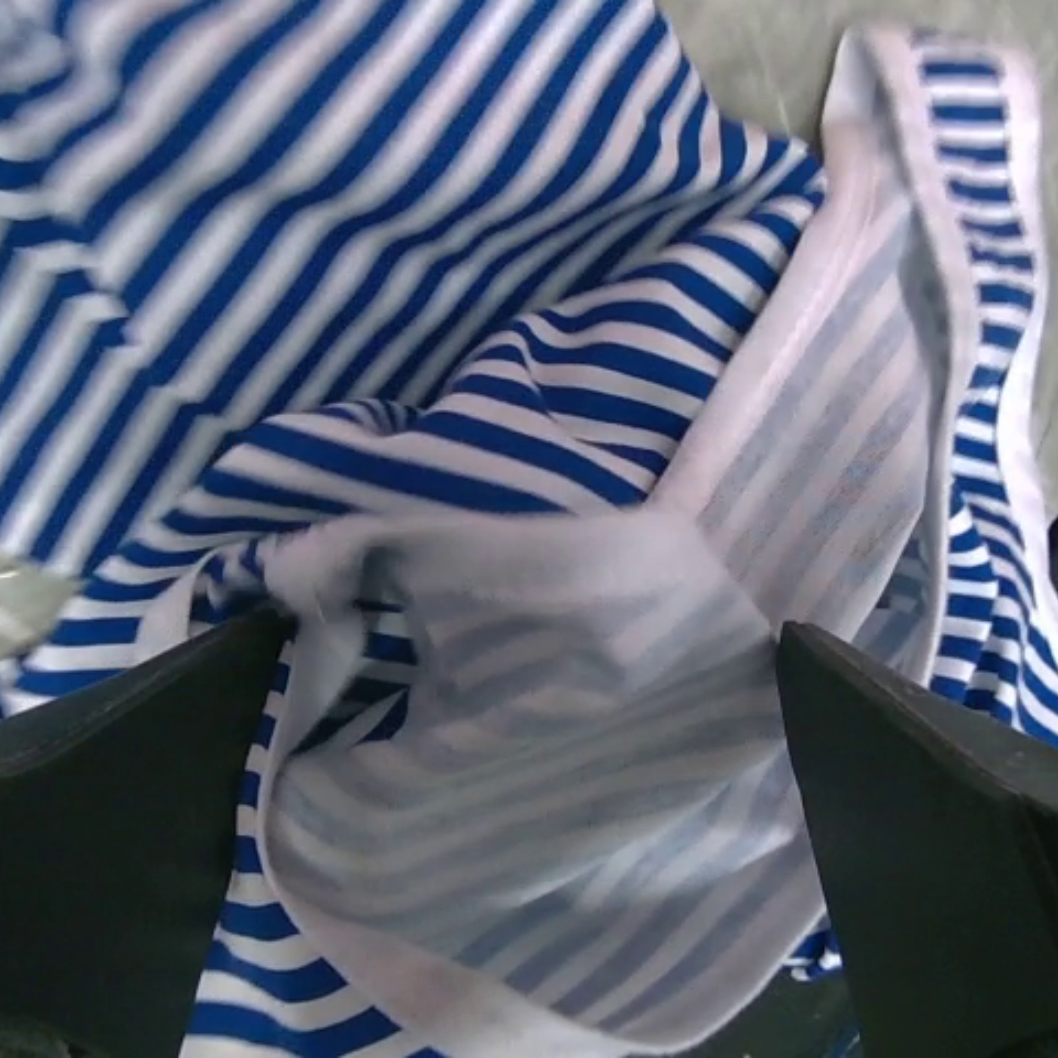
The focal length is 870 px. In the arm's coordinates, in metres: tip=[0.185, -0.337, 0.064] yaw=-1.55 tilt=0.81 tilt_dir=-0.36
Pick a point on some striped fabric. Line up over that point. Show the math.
Striped fabric: pixel (230, 274)
Going straight down, the gripper lands at: (529, 637)
Gap right in the picture ≈ -0.046 m
Gap up in the picture ≈ 0.060 m
Picture right, in the arm's axes = (cos(yaw), sin(yaw)) = (cos(-1.55), sin(-1.55)) = (0.021, -1.000)
Picture up, in the arm's axes = (-sin(yaw), cos(yaw)) = (1.000, 0.021)
Move = gap right * picture right + gap up * picture up = -0.046 * (0.021, -1.000) + 0.060 * (1.000, 0.021) = (0.059, 0.047) m
New position = tip + move = (0.185, -0.337) + (0.059, 0.047) = (0.244, -0.290) m
Distance to move = sqrt(0.059^2 + 0.047^2) = 0.075 m
Lined up to begin with (within 0.02 m)? 0.075 >= 0.02, so no
